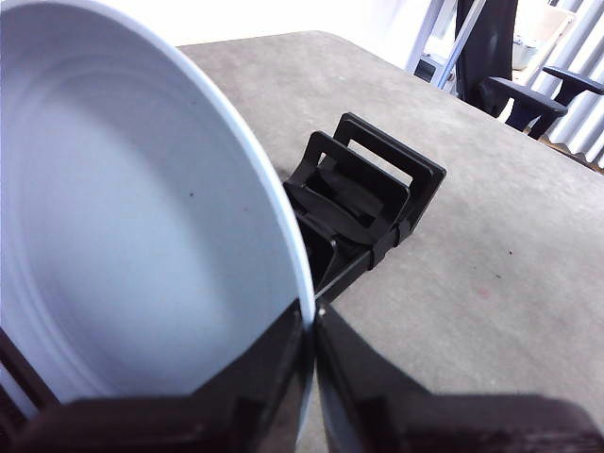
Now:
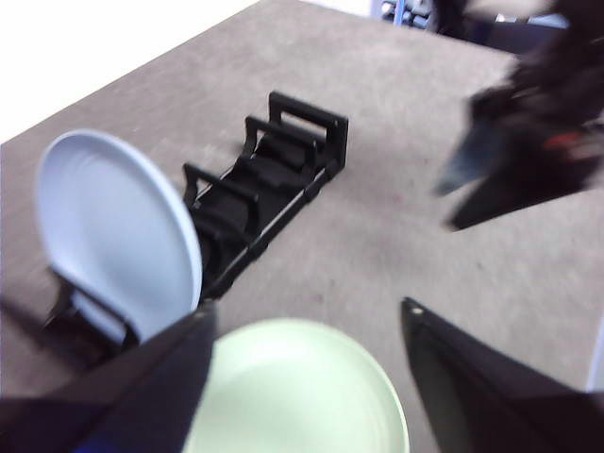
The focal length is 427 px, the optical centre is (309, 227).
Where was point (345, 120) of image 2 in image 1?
[444, 172]
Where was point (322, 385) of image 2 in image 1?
out of view
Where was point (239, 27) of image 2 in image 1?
[286, 46]
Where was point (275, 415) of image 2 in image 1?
out of view
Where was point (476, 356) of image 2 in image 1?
on the gripper
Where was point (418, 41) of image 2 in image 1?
[479, 118]
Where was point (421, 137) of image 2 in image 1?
[499, 222]
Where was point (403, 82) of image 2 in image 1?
[469, 155]
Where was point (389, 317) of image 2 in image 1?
out of view
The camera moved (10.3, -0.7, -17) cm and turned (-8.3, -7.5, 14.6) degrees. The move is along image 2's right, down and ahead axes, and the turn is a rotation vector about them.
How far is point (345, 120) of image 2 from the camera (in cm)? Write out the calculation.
Same point in image 1: (444, 172)
Lens distortion: small
Without the rotation = (444, 172) rotated by (8.3, 7.5, -14.6) degrees = (486, 60)
Disparity in x = 486 - 345 = 141 px
Pixels from centre = 486 - 309 = 177 px
Depth = (focal length × move right - pixels from centre × move ahead) / disparity = (427 × 10.3 - 177 × (-17)) / 141 = (4398.1 - (-3009)) / 141 = 7407.1 / 141 = 52.5 cm
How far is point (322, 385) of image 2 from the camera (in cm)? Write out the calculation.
Same point in image 1: out of view, so can't triangulate
Depth by eye ≈ 38.3 cm
